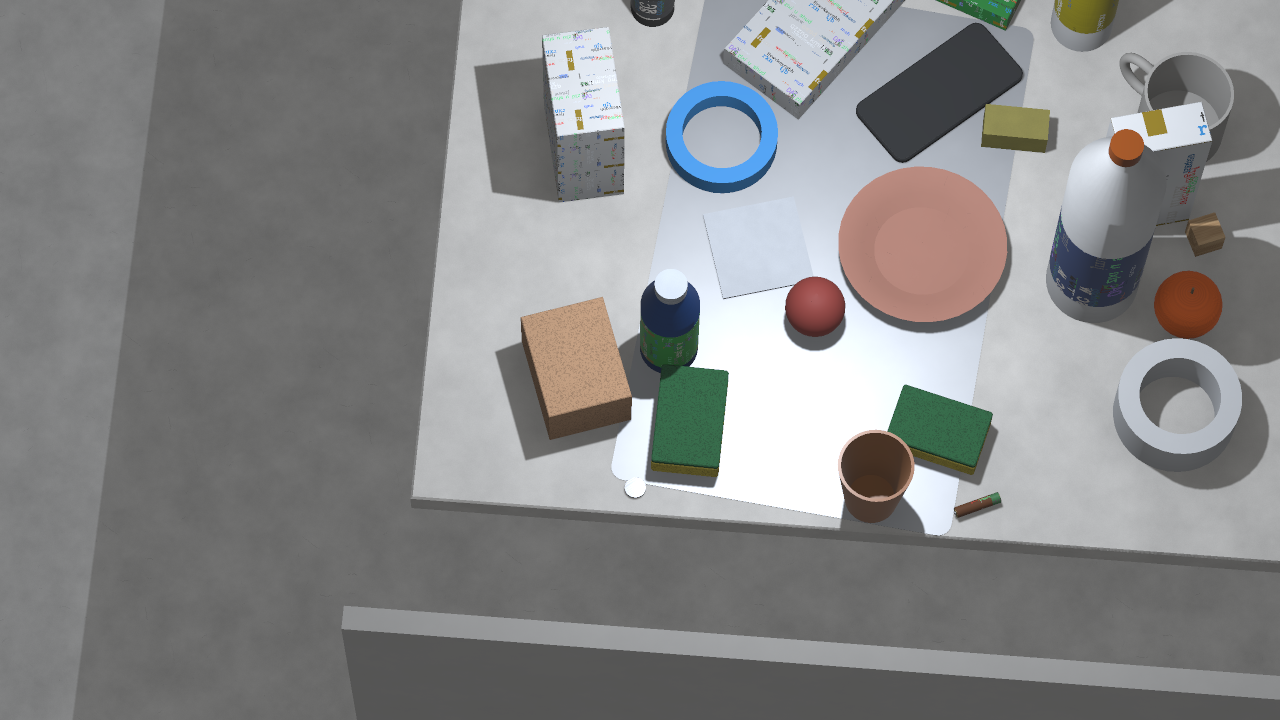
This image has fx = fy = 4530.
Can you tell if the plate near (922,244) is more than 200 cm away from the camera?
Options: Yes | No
Yes

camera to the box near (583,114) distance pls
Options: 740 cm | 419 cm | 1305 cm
419 cm

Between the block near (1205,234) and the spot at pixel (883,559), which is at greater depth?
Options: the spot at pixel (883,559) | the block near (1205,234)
the spot at pixel (883,559)

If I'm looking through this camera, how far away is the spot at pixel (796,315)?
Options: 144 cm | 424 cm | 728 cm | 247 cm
424 cm

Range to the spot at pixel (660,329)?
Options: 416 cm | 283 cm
416 cm

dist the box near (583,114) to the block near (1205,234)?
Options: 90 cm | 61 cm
61 cm

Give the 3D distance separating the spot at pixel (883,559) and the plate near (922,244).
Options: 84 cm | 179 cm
84 cm

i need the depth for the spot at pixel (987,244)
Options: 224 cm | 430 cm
430 cm

